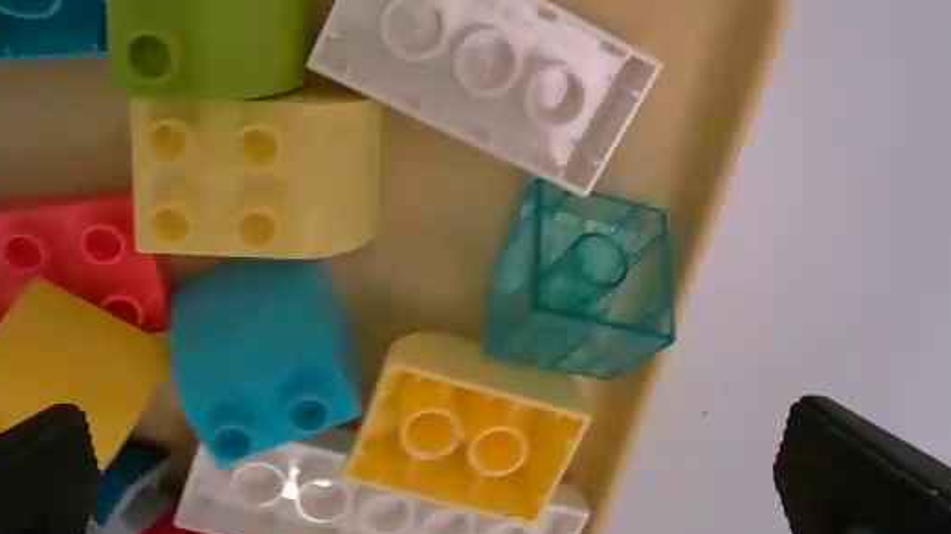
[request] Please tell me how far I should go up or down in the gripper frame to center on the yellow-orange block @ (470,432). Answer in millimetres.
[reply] 48 mm down
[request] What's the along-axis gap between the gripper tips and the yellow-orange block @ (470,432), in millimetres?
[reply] about 49 mm
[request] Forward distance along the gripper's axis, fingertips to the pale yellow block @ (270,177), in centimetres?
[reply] about 5.4 cm
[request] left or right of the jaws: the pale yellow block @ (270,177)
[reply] left
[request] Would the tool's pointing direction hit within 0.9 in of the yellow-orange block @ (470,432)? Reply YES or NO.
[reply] NO
